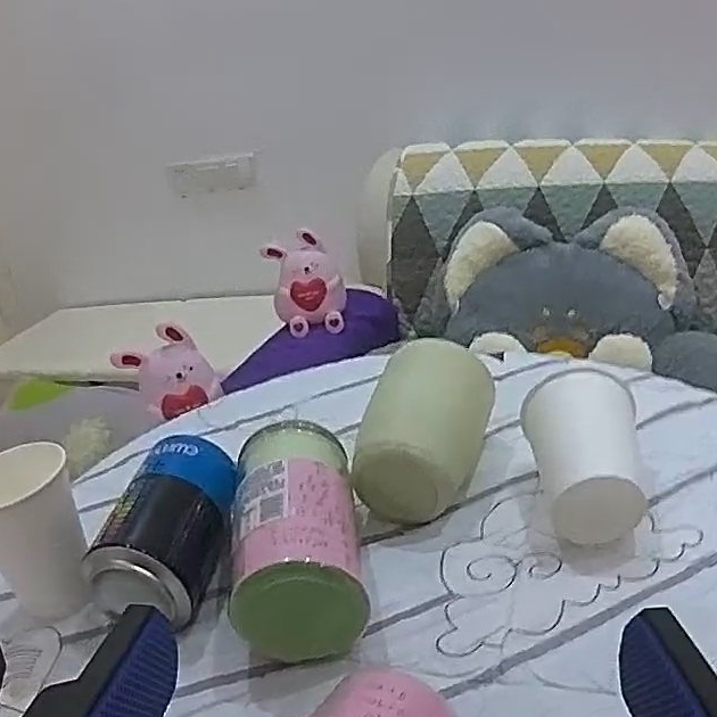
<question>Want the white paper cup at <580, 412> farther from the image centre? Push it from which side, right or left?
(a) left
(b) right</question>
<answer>a</answer>
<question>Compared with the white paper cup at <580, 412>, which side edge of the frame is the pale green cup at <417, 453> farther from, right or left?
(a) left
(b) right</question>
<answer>b</answer>
